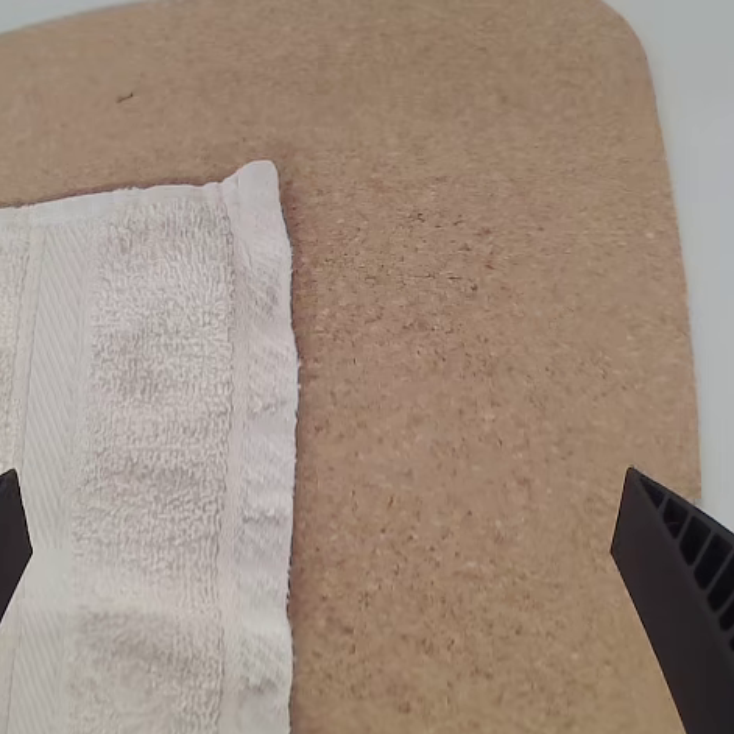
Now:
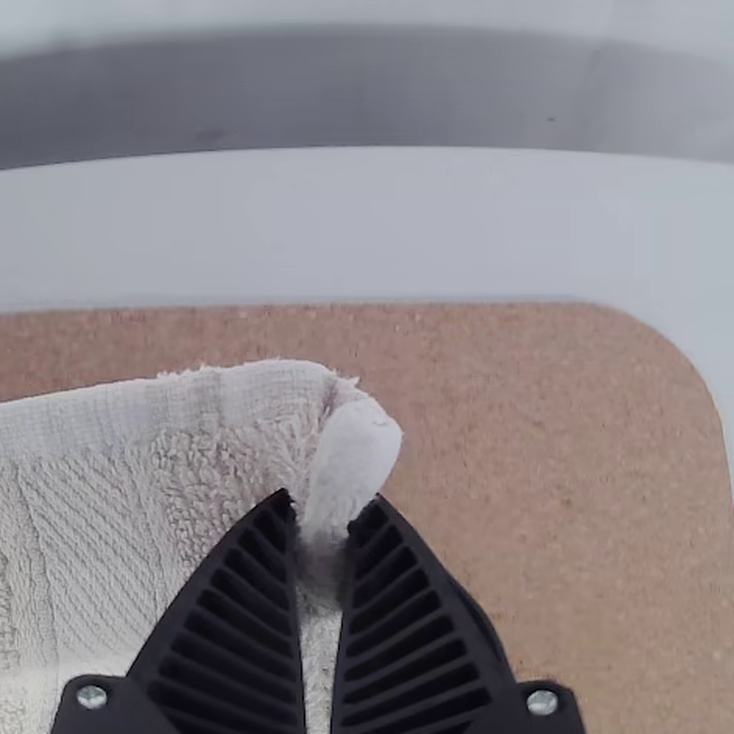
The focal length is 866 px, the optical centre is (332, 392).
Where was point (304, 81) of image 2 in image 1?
out of view
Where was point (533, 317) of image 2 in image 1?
out of view
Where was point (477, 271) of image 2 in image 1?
out of view
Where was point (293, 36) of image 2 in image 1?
out of view
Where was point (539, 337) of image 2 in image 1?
out of view
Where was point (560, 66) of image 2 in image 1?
out of view
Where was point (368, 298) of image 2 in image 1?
out of view
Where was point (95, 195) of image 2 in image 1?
out of view
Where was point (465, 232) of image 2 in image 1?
out of view
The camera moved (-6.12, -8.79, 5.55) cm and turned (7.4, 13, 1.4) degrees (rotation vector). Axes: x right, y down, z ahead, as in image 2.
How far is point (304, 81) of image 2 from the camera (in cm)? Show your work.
Match in image 1: out of view, so can't triangulate
Depth by eye ≈ 42.4 cm
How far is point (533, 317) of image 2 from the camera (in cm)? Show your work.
Match in image 1: out of view, so can't triangulate
Depth by eye ≈ 23.4 cm
